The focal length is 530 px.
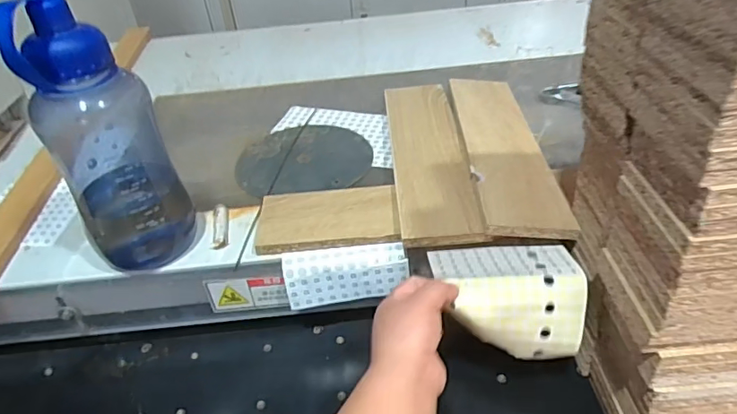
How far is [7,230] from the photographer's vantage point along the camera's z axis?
2.036 ft

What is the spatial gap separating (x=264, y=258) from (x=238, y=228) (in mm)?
69

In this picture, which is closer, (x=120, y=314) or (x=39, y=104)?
(x=39, y=104)

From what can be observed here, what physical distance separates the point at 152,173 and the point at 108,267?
0.470ft

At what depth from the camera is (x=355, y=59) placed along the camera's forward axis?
945mm

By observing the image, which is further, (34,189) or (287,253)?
(34,189)

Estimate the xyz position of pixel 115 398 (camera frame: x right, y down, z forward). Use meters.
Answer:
(-0.274, 0.207, 0.571)

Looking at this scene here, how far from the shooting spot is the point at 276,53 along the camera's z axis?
3.347ft

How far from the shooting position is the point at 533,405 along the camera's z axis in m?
0.52

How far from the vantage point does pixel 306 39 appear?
41.57 inches

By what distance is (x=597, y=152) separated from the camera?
0.45 m

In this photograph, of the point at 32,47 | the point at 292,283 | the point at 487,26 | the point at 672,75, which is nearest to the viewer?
the point at 672,75

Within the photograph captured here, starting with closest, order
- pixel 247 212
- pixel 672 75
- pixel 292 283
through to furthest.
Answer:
pixel 672 75, pixel 292 283, pixel 247 212

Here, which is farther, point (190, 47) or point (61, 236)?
point (190, 47)

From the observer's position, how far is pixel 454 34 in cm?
99.8

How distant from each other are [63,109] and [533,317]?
18.39 inches

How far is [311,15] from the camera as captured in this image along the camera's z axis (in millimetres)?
2361

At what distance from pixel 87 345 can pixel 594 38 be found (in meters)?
0.63

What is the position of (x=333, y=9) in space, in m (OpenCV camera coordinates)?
(-0.156, -0.872, 2.321)

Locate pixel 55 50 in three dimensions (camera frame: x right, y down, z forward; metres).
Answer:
(-0.261, -0.130, 0.440)

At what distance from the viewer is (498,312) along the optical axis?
1.512ft

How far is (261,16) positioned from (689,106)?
2.29m

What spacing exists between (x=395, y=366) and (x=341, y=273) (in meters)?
0.18
